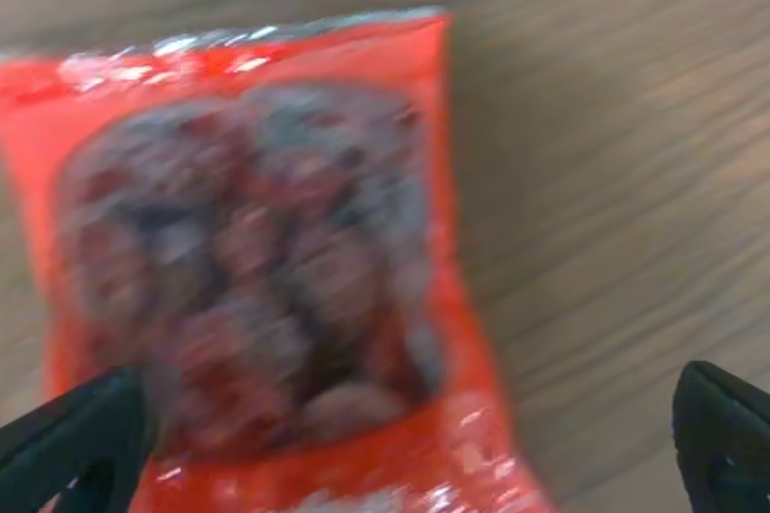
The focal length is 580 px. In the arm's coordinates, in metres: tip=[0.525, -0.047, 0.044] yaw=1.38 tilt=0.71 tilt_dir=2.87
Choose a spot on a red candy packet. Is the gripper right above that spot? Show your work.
Red candy packet: pixel (227, 156)
Spot straight below the gripper: (394, 403)
Error right in the picture ~ -0.038 m
Error up in the picture ~ 0.052 m
Picture right, in the arm's axes = (cos(yaw), sin(yaw)) = (cos(1.38), sin(1.38)) = (0.190, 0.982)
Picture up, in the arm's axes = (-sin(yaw), cos(yaw)) = (-0.982, 0.190)
Move = error right * picture right + error up * picture up = -0.038 * (0.190, 0.982) + 0.052 * (-0.982, 0.190) = (-0.058, -0.027) m
Goal = tip + move = (0.525, -0.047) + (-0.058, -0.027) = (0.467, -0.074) m
Distance to move = sqrt((-0.058)**2 + (-0.027)**2) = 0.064 m
Lined up (within 0.02 m)? 0.064 >= 0.02, so no
